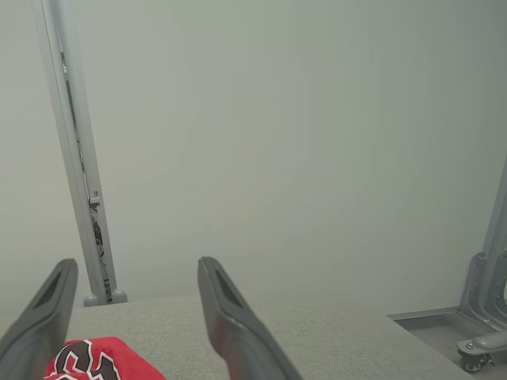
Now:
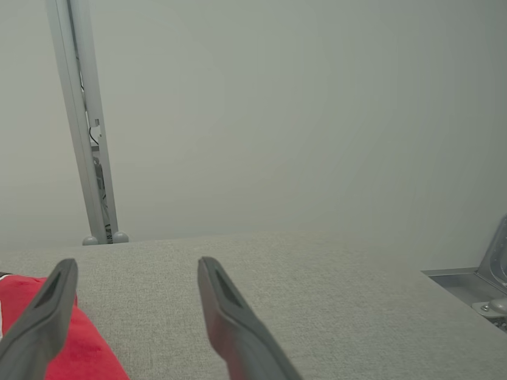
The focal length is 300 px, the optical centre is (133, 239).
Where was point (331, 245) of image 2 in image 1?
[308, 299]
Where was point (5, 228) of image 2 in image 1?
[9, 290]
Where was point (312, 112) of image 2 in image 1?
[284, 176]
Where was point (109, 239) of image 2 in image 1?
[109, 297]
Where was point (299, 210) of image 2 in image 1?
[283, 261]
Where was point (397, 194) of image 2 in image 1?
[370, 243]
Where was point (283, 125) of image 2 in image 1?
[259, 188]
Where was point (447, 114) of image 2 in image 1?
[403, 172]
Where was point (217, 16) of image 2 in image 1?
[195, 104]
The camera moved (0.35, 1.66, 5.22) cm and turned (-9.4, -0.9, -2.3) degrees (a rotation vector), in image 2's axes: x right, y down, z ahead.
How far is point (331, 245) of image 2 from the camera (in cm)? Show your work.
Match in image 1: (308, 299)
Lens distortion: small
Corrected for the turn = (308, 299) rotated by (9.4, 0.9, 2.3) degrees = (309, 256)
Shift in x = 309 - 331 = -22 px
Pixels from centre = 309 - 133 = 176 px
Depth = (focal length * move right - pixels from centre * move ahead) / shift = (300 * 0.35 - 176 * 5.22) / (-22) = (105 - 918.72) / (-22) = -813.72 / (-22) = 37.0 cm
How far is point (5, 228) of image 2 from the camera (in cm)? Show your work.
Match in image 1: (9, 290)
Lens distortion: small
Corrected for the turn = (9, 290) rotated by (9.4, 0.9, 2.3) degrees = (15, 235)
Shift in x = 15 - 5 = 10 px
Pixels from centre = 15 - 133 = -118 px
Depth = (focal length * move right - pixels from centre * move ahead) / shift = (300 * 0.35 - (-118) * 5.22) / 10 = (105 - (-615.96)) / 10 = 720.96 / 10 = 72.1 cm
